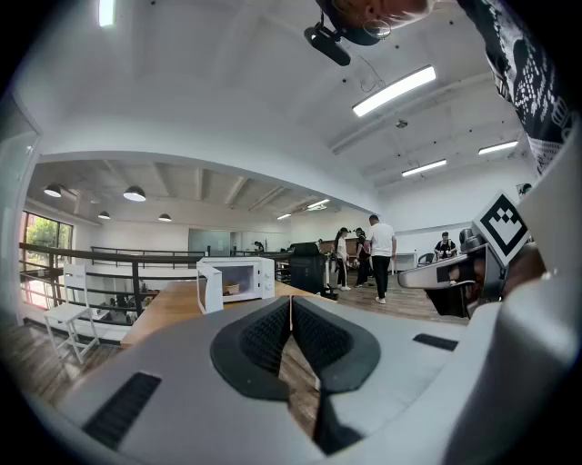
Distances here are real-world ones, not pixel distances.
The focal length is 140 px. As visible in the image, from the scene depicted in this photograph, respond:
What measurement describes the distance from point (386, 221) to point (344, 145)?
3.04 meters

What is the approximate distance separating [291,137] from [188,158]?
1831 mm

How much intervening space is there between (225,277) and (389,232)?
2558mm

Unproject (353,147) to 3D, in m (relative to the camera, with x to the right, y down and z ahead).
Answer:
(1.556, -2.038, 2.948)

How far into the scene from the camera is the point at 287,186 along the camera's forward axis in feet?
7.51

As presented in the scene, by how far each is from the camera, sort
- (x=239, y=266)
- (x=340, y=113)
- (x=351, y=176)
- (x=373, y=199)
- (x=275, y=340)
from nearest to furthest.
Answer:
(x=275, y=340) < (x=239, y=266) < (x=340, y=113) < (x=351, y=176) < (x=373, y=199)

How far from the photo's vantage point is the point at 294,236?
5537mm

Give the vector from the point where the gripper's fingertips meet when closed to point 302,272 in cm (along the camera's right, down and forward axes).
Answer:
(14.2, 51.4, 161.0)

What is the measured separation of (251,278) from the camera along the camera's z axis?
789 mm

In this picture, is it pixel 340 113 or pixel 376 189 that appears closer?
pixel 340 113

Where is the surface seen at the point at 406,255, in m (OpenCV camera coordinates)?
(3.753, 0.867, 3.656)

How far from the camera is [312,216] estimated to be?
18.536ft

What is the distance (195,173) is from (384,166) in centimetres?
576.0

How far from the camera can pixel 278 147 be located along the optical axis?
211.2 cm

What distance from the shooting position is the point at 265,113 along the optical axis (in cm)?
201.6

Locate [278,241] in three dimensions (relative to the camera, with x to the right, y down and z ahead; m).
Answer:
(-0.486, 0.485, 5.504)

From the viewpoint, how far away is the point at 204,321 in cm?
6.1

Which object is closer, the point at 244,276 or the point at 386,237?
the point at 244,276

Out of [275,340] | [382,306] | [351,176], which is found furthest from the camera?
[351,176]

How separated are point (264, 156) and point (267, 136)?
17.49 inches

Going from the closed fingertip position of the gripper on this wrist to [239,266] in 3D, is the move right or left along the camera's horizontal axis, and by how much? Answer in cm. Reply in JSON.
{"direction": "left", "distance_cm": 31.4}

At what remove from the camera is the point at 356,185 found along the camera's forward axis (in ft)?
11.56

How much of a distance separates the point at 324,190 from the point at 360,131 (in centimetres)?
156.4

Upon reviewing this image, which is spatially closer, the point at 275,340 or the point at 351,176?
the point at 275,340

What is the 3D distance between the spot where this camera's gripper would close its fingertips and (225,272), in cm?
76.2

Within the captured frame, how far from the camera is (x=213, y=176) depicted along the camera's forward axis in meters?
3.96

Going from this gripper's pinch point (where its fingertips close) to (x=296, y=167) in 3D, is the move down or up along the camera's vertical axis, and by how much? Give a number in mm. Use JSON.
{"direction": "up", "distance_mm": 1135}
